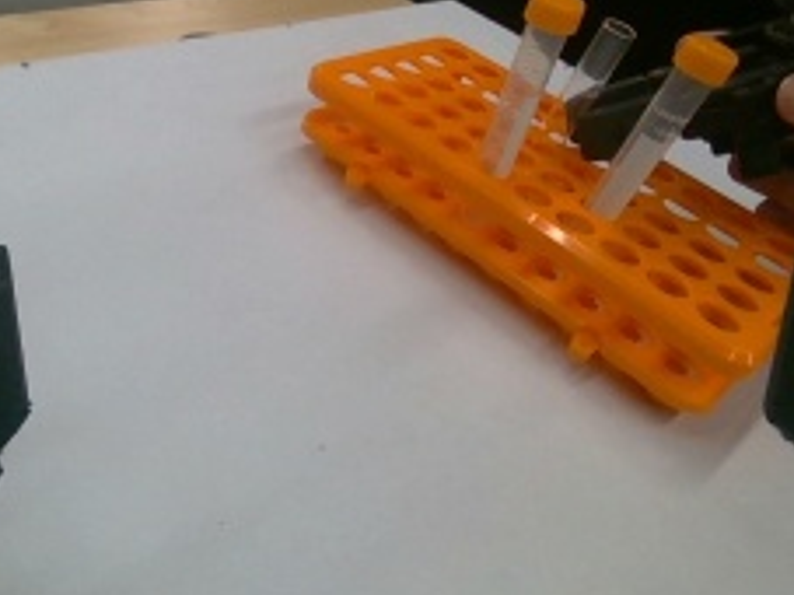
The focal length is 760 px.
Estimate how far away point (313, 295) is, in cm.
32.9
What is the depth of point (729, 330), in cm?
30.0
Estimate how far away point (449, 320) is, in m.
0.34
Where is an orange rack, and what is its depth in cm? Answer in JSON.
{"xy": [655, 285], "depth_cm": 31.3}
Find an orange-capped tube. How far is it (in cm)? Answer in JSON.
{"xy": [704, 57], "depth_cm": 28.5}
